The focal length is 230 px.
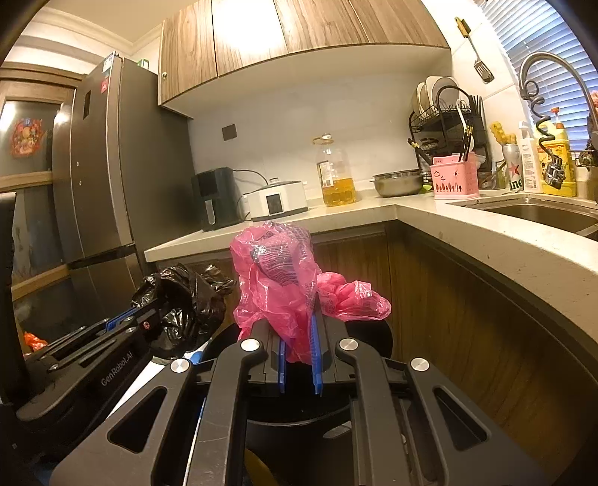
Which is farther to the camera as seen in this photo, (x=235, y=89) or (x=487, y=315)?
(x=235, y=89)

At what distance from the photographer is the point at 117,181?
691 millimetres

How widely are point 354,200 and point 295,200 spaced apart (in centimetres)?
27.3

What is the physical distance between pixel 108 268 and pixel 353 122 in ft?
4.663

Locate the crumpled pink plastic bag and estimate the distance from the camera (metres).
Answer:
(276, 276), 0.113 metres

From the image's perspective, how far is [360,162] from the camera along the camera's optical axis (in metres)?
1.183

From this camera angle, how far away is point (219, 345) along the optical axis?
0.269m

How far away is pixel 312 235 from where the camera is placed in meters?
0.738

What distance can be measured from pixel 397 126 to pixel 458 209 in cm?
96.0

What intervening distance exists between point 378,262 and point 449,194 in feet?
1.045

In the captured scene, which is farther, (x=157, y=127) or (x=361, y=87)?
(x=361, y=87)

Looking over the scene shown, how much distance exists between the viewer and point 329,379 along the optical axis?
0.218ft

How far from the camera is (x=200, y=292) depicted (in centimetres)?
15.7

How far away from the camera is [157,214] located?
940 millimetres

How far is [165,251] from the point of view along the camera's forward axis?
0.810 metres

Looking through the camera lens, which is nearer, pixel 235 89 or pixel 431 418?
pixel 431 418

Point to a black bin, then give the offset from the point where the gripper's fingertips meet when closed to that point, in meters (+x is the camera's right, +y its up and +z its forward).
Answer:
(299, 429), offset (0.000, -0.103, 0.004)

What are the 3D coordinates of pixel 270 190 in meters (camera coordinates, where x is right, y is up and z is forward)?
(-0.114, 0.228, 0.956)

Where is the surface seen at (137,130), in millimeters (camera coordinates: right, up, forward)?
(-743, 531, 783)
